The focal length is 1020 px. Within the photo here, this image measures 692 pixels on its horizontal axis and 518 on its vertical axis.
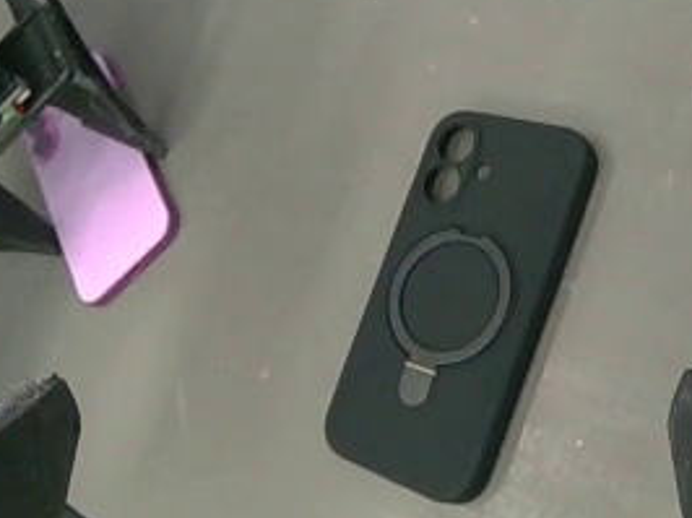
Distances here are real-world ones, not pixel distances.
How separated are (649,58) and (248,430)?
0.231 m

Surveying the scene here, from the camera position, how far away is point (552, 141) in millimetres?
390

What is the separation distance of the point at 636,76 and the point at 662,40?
1.7cm

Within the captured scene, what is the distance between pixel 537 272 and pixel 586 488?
8.0 centimetres

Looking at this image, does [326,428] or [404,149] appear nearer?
[326,428]

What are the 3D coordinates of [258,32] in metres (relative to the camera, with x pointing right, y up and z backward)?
(-0.044, 0.115, -0.522)

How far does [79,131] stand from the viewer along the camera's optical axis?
57.8 cm

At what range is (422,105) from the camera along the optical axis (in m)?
0.446

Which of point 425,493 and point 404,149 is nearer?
point 425,493

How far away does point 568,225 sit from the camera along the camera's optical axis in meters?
0.379

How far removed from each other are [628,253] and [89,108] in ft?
0.858

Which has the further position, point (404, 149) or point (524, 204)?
point (404, 149)

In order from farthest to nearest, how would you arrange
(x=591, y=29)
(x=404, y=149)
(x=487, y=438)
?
(x=404, y=149), (x=591, y=29), (x=487, y=438)

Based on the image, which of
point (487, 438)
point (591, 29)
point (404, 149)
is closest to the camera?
point (487, 438)

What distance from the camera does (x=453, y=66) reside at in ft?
1.451

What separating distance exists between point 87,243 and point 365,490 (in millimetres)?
223

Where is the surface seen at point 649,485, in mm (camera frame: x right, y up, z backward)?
(104, -77, -343)

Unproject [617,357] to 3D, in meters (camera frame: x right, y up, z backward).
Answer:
(0.098, -0.036, -0.362)

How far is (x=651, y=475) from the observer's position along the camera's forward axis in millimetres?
344

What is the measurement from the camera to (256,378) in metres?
0.459

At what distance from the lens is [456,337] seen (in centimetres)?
39.1

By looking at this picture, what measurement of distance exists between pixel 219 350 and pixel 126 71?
189 mm

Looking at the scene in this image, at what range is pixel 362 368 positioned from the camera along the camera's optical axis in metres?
0.413
